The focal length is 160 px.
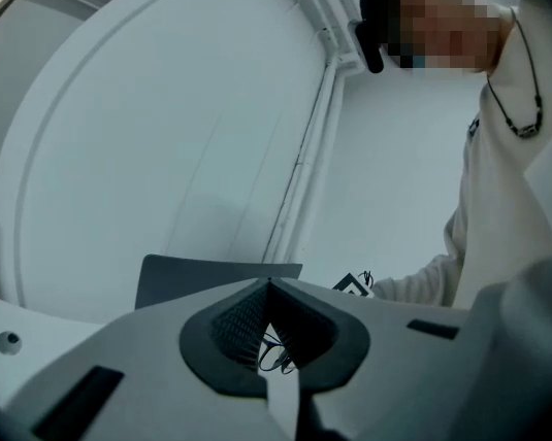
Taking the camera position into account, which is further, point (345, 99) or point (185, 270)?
point (345, 99)

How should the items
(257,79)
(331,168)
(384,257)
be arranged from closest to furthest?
1. (257,79)
2. (384,257)
3. (331,168)

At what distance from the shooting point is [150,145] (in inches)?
13.19

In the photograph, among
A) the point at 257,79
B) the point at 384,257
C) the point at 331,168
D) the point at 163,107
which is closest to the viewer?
the point at 163,107

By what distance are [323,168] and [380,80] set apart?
98.3 cm

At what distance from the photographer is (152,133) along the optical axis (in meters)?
0.33

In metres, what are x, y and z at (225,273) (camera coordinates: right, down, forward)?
(-0.172, 0.186, 0.513)

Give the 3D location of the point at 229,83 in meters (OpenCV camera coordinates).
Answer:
(-0.177, -0.529, 0.457)

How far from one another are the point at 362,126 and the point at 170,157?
118.6cm

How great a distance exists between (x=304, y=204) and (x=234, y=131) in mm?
595

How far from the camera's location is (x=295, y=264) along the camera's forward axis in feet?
2.94

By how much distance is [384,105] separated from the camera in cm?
83.6

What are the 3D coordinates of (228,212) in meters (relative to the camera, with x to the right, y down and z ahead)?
(-0.192, -0.030, 0.611)

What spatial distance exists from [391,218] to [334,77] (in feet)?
4.41

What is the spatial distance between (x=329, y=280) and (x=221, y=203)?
72.2 centimetres

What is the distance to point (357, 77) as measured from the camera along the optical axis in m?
0.99

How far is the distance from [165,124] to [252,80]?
0.44 metres

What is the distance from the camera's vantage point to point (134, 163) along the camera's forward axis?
1.038 ft

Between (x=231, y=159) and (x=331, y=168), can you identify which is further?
(x=331, y=168)

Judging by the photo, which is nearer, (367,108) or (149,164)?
(149,164)

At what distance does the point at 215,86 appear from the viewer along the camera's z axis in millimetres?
419

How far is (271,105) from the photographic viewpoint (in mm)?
649

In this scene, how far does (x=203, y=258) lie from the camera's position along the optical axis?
0.56m
